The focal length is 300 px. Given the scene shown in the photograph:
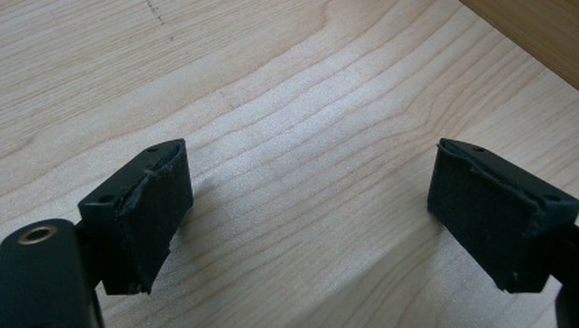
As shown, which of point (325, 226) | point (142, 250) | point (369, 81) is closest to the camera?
point (142, 250)

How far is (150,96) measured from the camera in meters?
0.118

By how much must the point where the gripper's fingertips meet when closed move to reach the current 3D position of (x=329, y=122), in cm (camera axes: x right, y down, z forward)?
(0.5, -1.8, 0.2)

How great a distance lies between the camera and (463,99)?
118 mm

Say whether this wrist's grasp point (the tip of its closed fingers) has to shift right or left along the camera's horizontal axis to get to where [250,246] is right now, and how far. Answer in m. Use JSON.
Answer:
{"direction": "left", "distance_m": 0.022}

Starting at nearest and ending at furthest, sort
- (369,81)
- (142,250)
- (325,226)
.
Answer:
(142,250)
(325,226)
(369,81)

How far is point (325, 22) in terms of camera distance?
13.5 cm

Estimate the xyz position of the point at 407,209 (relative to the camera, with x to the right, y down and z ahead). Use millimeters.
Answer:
(40, 15, 100)

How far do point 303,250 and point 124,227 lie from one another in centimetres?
5.2

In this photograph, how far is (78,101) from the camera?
0.382 ft

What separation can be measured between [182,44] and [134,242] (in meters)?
0.096

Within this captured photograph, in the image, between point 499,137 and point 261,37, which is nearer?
point 499,137

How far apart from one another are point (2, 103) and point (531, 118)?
207mm

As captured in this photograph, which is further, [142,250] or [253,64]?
[253,64]

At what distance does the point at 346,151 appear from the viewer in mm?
108

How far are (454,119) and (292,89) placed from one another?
6.4cm

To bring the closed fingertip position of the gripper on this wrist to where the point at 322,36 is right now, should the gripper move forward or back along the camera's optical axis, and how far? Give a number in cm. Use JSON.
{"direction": "forward", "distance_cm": 2.0}

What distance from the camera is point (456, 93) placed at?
119 mm

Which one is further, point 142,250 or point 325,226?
point 325,226

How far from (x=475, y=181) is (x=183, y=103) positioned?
10.2cm

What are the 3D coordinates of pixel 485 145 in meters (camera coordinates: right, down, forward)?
(0.073, -0.007, 0.110)

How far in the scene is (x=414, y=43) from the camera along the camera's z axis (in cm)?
13.0

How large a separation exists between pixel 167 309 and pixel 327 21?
13.0 centimetres

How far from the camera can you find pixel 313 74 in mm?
123

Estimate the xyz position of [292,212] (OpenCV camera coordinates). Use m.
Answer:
(0.001, 0.016, 0.099)

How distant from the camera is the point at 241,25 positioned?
134 mm

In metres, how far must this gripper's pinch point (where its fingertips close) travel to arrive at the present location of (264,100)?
0.034
